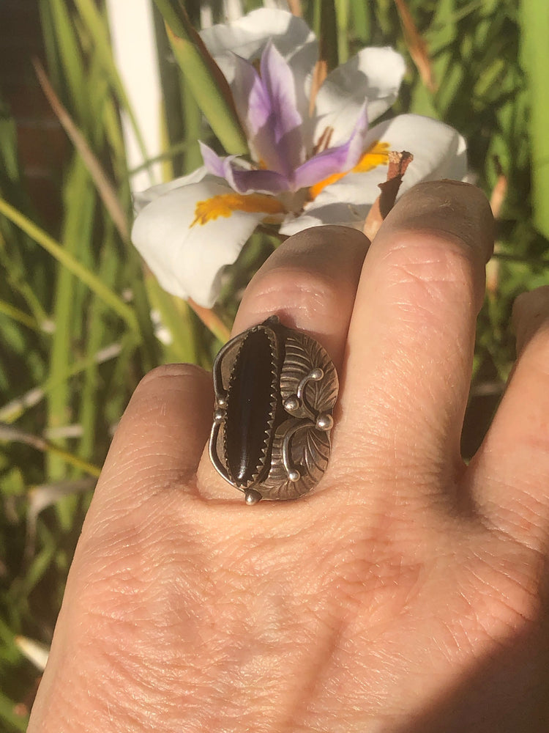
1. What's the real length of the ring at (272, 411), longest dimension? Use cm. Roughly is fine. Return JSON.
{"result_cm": 3}
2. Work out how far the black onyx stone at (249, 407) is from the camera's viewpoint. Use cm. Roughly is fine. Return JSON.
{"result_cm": 13}
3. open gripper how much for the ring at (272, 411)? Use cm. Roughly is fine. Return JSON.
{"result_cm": 2}
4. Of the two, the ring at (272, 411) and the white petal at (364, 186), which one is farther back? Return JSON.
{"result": "white petal"}
